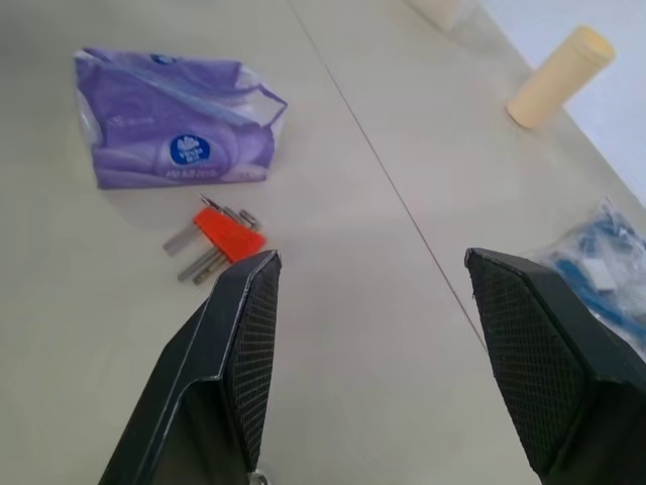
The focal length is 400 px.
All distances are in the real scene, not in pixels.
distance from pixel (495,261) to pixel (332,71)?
About 412 mm.
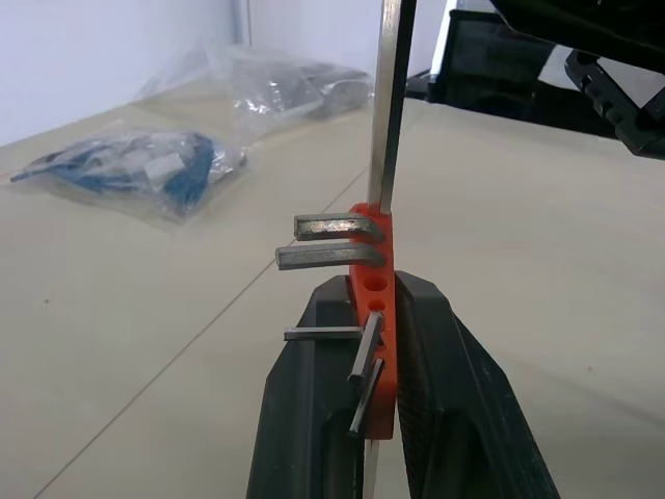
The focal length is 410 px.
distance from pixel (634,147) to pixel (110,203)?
About 418 mm.
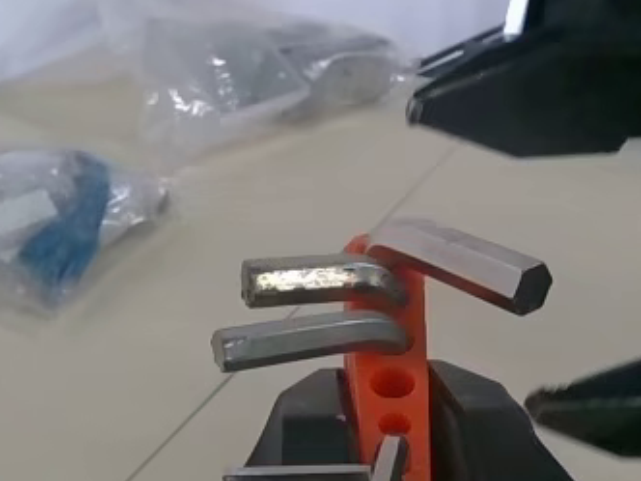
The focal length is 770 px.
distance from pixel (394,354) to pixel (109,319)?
About 321 mm.
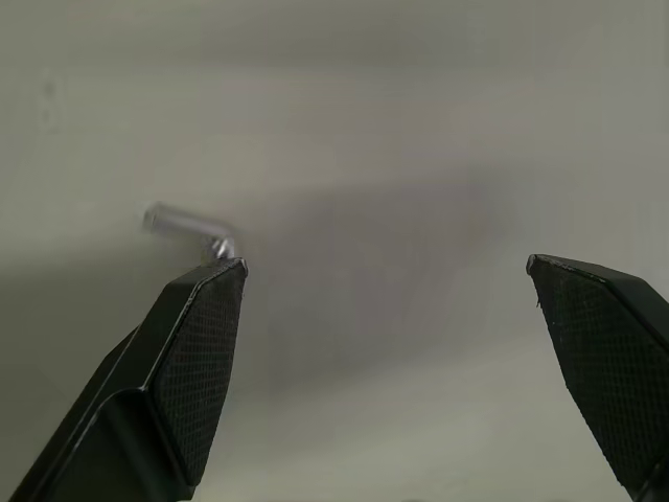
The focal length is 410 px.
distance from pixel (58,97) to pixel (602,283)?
About 138 mm.
